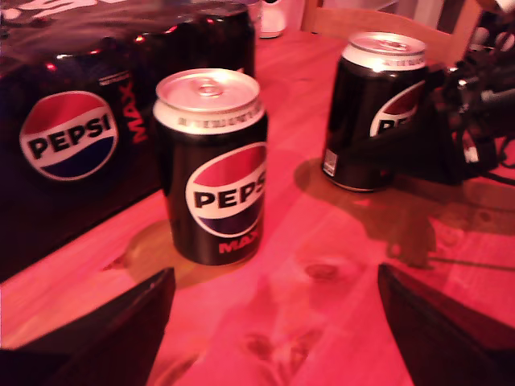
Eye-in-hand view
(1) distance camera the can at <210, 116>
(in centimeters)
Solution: approximately 18 cm
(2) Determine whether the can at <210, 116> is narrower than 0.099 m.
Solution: yes
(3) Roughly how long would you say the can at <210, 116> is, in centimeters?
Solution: approximately 12 cm
